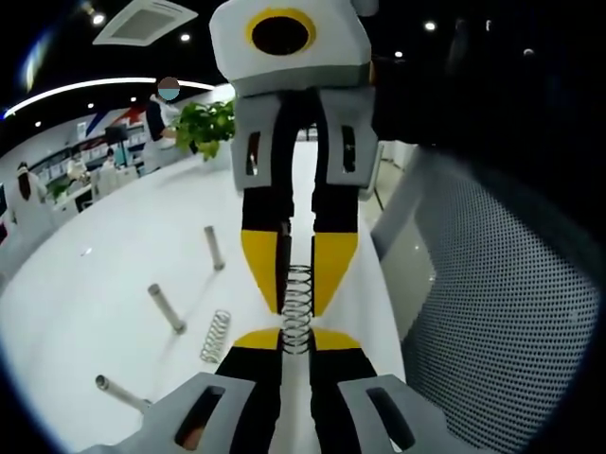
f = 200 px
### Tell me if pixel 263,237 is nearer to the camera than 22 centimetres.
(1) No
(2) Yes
2

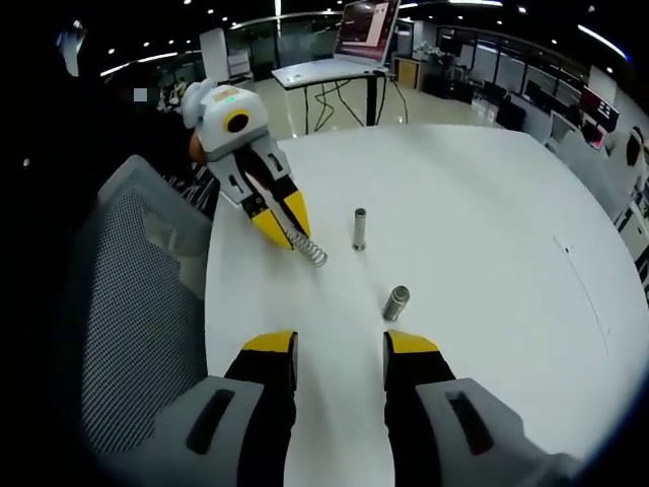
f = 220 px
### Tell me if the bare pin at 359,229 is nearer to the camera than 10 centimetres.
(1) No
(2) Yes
1

